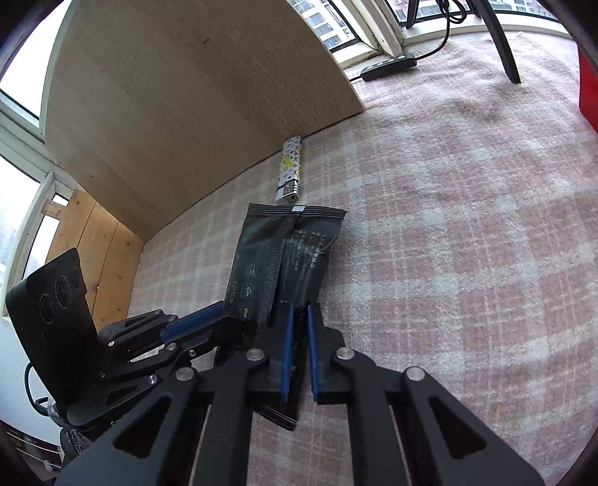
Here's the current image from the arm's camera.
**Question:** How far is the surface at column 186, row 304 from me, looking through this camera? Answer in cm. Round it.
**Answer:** Around 24 centimeters.

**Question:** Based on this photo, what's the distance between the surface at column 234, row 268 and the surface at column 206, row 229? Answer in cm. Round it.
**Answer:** Around 14 centimeters.

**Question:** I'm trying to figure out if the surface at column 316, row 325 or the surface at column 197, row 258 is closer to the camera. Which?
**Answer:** The surface at column 316, row 325.

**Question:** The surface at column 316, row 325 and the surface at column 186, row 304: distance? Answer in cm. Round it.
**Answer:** Around 20 centimeters.

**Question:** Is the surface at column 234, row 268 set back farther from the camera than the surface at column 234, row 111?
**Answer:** Nope.

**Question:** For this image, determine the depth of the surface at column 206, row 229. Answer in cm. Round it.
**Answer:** Around 27 centimeters.

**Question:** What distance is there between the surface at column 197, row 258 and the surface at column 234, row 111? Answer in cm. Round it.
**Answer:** Around 18 centimeters.

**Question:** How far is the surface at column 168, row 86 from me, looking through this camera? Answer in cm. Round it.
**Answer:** Around 18 centimeters.

